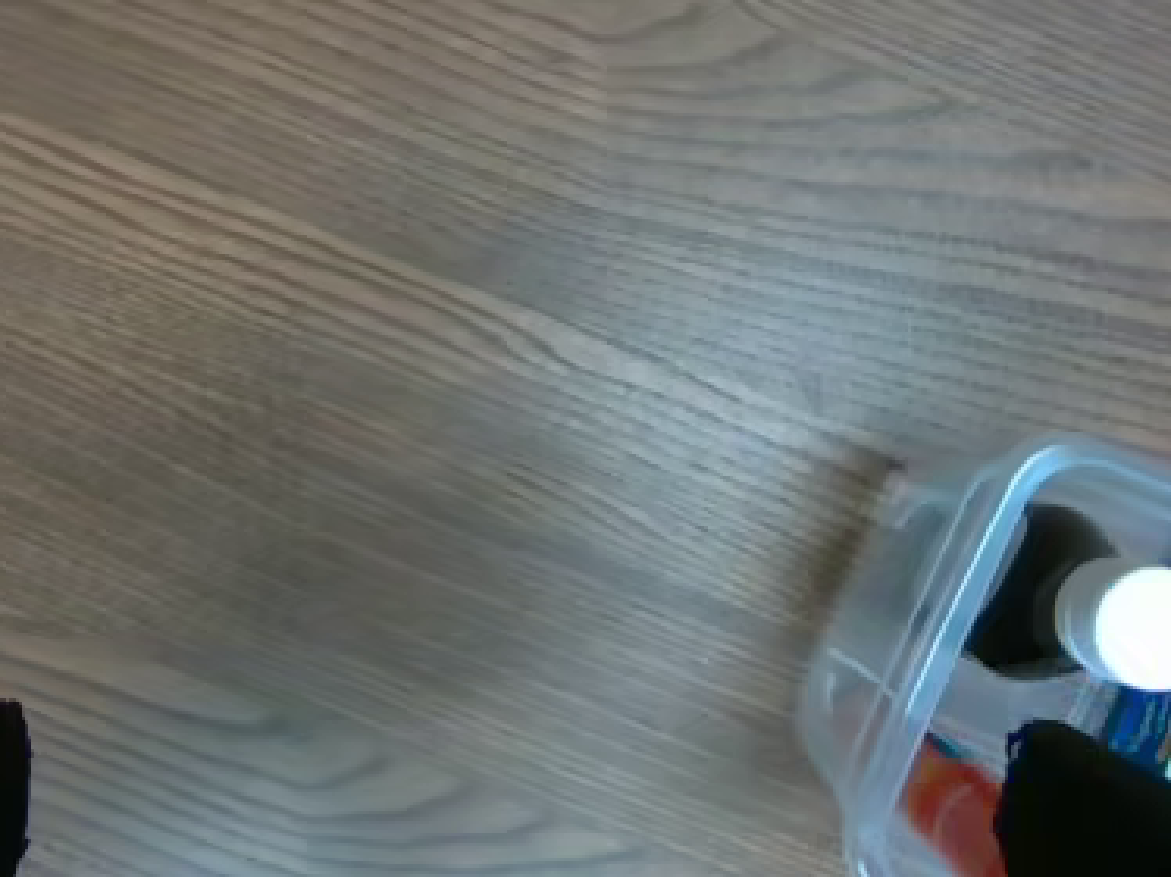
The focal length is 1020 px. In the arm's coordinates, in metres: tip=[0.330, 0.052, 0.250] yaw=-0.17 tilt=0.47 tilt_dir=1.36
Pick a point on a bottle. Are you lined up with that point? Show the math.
Bottle: pixel (1109, 615)
Spot straight below the gripper: (491, 507)
Offset right in the picture ≈ 0.145 m
Offset up in the picture ≈ -0.014 m
Picture right, in the arm's axes = (cos(yaw), sin(yaw)) = (cos(-0.17), sin(-0.17)) = (0.986, -0.169)
Picture up, in the arm's axes = (-sin(yaw), cos(yaw)) = (0.169, 0.986)
Move = offset right × picture right + offset up × picture up = 0.145 × (0.986, -0.169) + (-0.014) × (0.169, 0.986) = (0.141, -0.038) m
Goal = tip + move = (0.330, 0.052) + (0.141, -0.038) = (0.471, 0.014) m
Length of the move = √(0.141² + (-0.038)²) = 0.146 m
Lined up (within 0.02 m)? 0.146 ≥ 0.02, so no
